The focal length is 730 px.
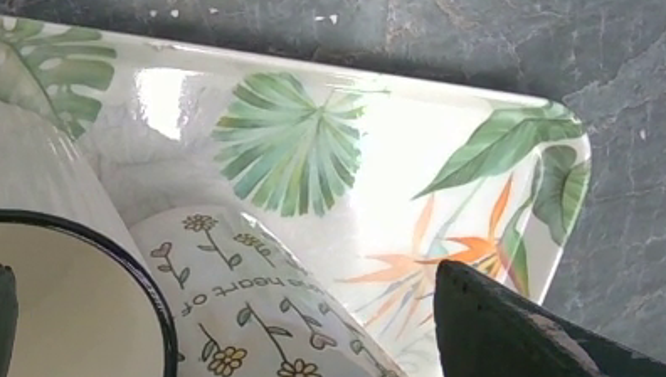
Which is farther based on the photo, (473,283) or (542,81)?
(542,81)

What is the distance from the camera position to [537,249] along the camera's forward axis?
1.176ft

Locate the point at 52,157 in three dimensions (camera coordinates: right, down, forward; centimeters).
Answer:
(-7.3, -0.8, 18.2)

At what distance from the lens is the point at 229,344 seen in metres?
0.19

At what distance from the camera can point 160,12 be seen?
0.781ft

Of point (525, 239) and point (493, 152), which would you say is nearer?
point (493, 152)

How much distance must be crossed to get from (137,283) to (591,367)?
10.0 centimetres

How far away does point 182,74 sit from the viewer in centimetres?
24.4

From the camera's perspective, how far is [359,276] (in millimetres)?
321

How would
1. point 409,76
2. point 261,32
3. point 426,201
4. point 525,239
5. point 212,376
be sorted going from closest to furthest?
point 212,376, point 261,32, point 409,76, point 426,201, point 525,239

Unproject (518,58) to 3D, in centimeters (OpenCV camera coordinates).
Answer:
(7.7, -5.5, 31.9)

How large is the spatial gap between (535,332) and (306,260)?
20.1 centimetres

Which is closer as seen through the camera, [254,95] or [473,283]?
[473,283]

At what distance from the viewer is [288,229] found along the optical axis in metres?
0.29

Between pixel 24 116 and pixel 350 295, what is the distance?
0.547 ft

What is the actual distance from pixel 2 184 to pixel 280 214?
5.79 inches

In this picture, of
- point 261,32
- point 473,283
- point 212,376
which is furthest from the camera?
point 261,32

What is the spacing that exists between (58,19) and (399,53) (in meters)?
0.13

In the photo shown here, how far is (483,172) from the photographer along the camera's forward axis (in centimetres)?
33.1

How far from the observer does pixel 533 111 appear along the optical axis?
319 millimetres

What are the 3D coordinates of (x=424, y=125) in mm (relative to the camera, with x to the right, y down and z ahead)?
(36, -26, 304)

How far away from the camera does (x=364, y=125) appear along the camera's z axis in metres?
0.29

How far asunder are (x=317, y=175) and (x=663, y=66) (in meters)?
0.18
